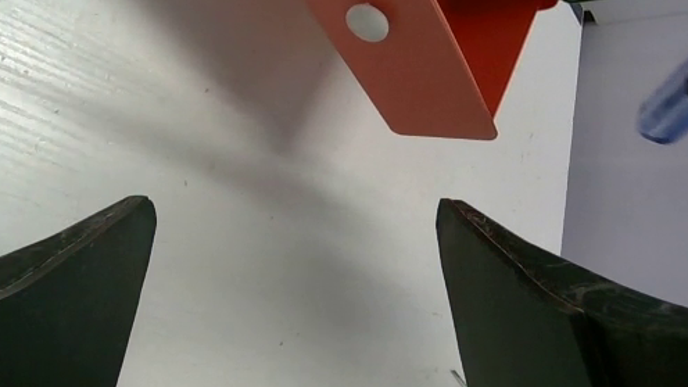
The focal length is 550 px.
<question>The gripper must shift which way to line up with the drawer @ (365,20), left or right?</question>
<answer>Going by the photo, right.</answer>
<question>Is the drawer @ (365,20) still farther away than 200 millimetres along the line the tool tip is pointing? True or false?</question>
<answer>false</answer>
